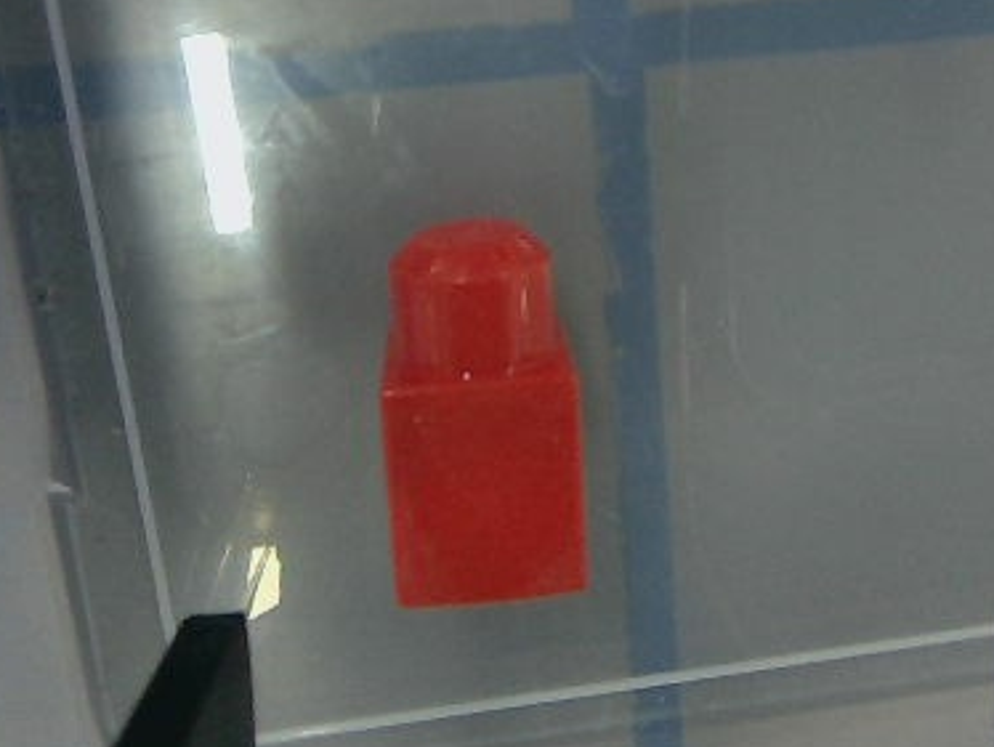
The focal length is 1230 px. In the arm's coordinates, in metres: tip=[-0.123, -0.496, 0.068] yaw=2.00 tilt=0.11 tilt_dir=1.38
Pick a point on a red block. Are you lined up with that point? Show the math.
Red block: pixel (482, 386)
Spot straight below the gripper: (584, 523)
Gap right in the picture ≈ -0.015 m
Gap up in the picture ≈ 0.022 m
Picture right, in the arm's axes = (cos(yaw), sin(yaw)) = (cos(2.00), sin(2.00)) = (-0.416, 0.909)
Picture up, in the arm's axes = (-sin(yaw), cos(yaw)) = (-0.909, -0.416)
Move = gap right · picture right + gap up · picture up = -0.015 · (-0.416, 0.909) + 0.022 · (-0.909, -0.416) = (-0.014, -0.023) m
Goal = tip + move = (-0.123, -0.496) + (-0.014, -0.023) = (-0.137, -0.519) m
Distance to move = √((-0.014)² + (-0.023)²) = 0.027 m
Lined up (within 0.02 m)? 0.027 ≥ 0.02, so no
